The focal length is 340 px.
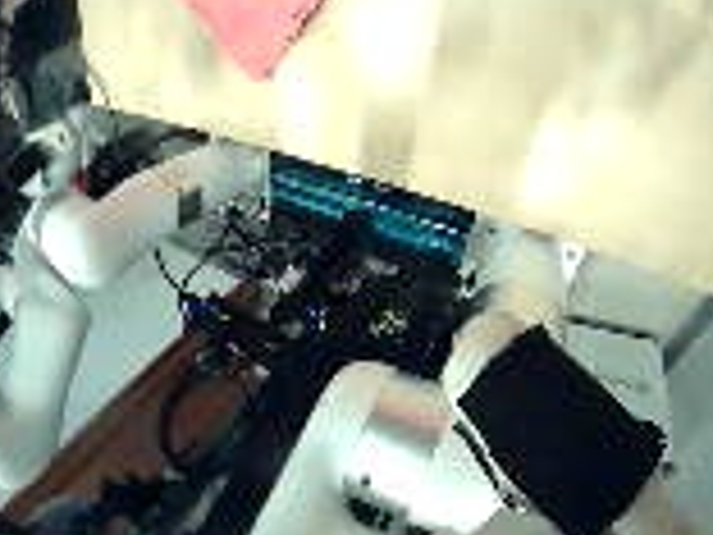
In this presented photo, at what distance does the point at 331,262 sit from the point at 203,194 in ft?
0.664

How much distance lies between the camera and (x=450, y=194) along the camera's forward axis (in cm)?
35.8

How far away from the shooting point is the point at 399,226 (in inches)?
18.93

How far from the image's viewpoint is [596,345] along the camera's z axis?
3.504ft

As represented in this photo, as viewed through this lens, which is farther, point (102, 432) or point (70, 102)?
point (102, 432)

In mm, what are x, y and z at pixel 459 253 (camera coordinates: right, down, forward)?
(139, -17, 455)

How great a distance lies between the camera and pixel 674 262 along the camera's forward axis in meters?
0.276

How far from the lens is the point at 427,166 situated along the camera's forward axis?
0.354 meters

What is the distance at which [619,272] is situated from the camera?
3.353ft

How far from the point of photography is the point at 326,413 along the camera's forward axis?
0.220 meters

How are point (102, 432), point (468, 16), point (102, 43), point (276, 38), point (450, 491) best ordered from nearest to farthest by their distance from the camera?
point (450, 491), point (468, 16), point (276, 38), point (102, 43), point (102, 432)

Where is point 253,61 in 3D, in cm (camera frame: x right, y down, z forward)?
(-12.3, -23.7, 35.0)

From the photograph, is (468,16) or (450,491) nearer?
(450,491)

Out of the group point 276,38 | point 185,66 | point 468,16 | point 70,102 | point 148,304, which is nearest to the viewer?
point 468,16

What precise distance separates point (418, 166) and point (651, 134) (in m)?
0.235

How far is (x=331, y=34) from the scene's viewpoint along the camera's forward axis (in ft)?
1.012

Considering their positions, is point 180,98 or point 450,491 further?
point 180,98

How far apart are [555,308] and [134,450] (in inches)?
70.42

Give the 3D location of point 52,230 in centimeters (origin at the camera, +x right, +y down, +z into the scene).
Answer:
(-33.8, -2.9, 30.4)

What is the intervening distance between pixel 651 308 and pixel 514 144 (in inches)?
47.53

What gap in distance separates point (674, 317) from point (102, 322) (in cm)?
266.4

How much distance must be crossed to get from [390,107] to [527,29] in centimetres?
15.5

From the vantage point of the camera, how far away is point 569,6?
7.86 inches
